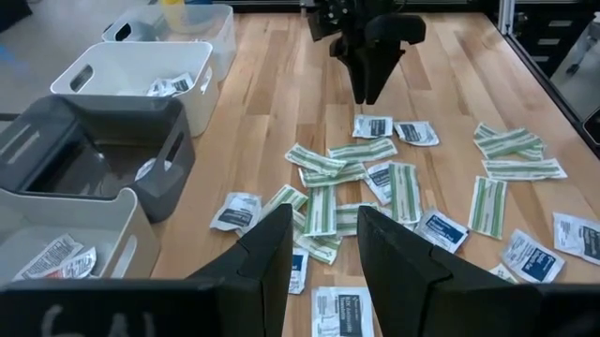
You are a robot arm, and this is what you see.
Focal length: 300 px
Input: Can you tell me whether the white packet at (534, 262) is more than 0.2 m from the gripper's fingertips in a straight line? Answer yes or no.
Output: yes
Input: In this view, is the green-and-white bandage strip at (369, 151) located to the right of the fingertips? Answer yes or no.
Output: yes
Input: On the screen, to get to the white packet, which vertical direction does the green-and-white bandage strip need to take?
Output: down
